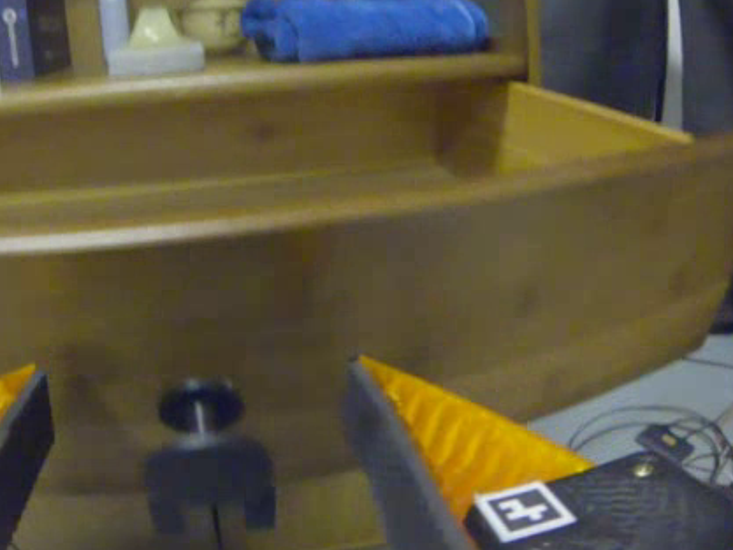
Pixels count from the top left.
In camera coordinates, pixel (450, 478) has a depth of 10.5cm.
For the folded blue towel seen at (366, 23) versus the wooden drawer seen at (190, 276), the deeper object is the folded blue towel.
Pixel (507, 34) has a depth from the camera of 40.5cm.
